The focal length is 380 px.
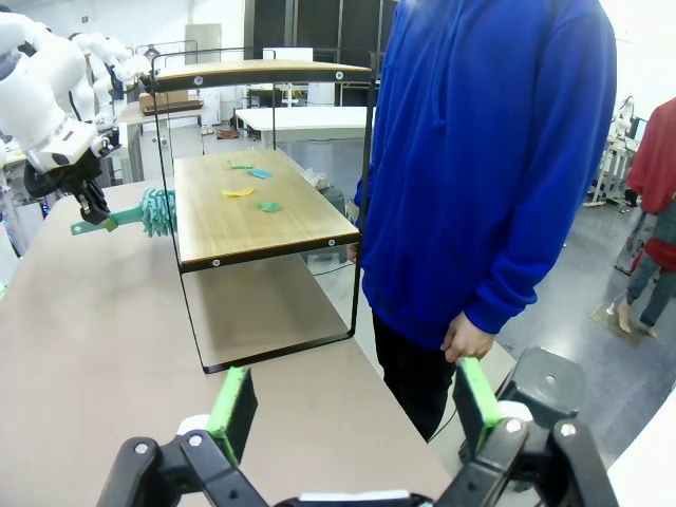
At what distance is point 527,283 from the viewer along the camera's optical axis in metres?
0.472

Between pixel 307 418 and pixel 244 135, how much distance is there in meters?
5.587

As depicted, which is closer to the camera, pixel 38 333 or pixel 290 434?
pixel 290 434

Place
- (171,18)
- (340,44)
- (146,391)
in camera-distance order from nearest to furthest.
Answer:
(146,391)
(171,18)
(340,44)

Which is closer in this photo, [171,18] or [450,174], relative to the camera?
[450,174]

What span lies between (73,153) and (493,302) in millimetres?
618

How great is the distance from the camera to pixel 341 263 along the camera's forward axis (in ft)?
7.915

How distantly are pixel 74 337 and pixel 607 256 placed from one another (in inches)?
132.15

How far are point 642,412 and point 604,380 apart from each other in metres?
0.268

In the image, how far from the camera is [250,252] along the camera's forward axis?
0.389 metres

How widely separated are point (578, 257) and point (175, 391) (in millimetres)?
2948

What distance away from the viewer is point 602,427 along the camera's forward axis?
4.060 ft

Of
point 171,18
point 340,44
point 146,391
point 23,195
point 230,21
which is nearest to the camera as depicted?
point 146,391

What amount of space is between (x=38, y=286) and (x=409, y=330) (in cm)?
70.9

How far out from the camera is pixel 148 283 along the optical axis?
0.597 meters

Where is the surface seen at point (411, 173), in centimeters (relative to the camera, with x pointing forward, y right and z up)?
(52.3, 10.3, 12.7)

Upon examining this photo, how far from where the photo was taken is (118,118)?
2023 mm

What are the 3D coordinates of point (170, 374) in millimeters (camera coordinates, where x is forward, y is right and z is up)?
(437, -213, -141)

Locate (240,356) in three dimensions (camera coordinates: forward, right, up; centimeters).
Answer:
(47.3, -12.7, -12.1)

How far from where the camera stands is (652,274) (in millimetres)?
1574

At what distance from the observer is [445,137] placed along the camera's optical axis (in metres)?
0.468

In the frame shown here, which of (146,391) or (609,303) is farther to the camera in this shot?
(609,303)

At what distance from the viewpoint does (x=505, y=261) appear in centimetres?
48.3
